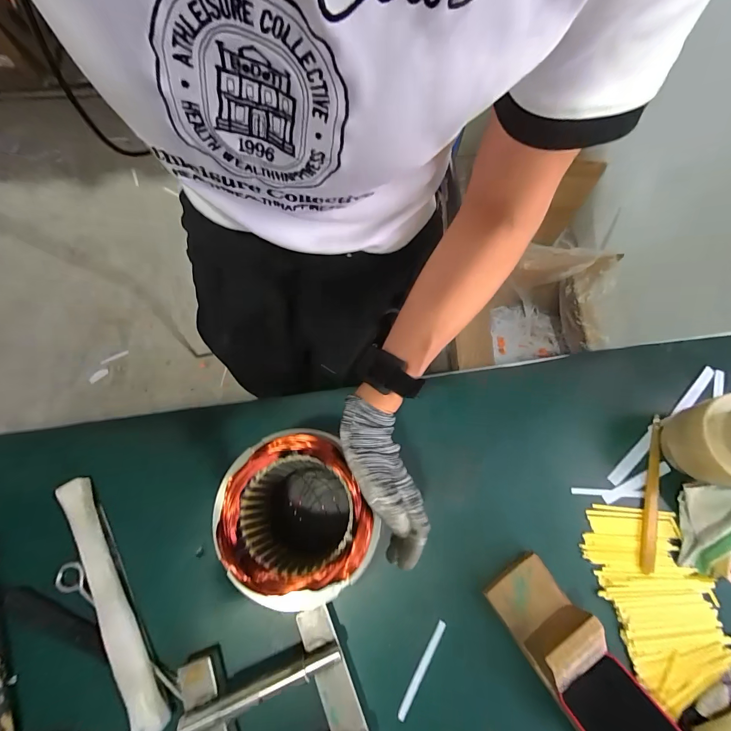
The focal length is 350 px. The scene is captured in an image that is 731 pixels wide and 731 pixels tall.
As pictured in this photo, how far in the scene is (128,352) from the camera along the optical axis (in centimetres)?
124.3

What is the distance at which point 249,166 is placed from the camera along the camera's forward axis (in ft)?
0.664

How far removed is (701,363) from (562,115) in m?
0.541

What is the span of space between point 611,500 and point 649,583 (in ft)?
0.331

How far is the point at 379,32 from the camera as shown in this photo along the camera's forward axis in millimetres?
146

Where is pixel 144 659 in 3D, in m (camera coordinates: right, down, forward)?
(-0.248, 0.330, 0.371)

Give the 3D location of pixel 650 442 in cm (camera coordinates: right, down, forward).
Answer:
(40.2, 11.1, 49.7)

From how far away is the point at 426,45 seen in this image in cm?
15.0

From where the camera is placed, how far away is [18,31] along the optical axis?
1568 millimetres

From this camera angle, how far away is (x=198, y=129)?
18.5 cm

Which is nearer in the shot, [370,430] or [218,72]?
[218,72]

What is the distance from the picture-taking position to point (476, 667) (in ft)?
1.321

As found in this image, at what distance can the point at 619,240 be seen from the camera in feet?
4.146

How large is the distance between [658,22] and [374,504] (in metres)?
0.335

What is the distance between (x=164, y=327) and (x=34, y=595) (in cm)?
107.1

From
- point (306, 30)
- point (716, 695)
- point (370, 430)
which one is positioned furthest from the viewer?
point (716, 695)

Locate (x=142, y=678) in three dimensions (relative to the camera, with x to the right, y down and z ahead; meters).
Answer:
(-0.244, 0.342, 0.360)

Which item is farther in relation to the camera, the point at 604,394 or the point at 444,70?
the point at 604,394

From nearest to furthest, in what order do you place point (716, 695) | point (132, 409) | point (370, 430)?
point (370, 430)
point (716, 695)
point (132, 409)

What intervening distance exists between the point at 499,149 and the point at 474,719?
57.6cm

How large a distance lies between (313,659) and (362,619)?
0.235 ft

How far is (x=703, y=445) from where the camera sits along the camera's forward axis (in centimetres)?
42.2

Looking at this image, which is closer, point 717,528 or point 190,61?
point 190,61
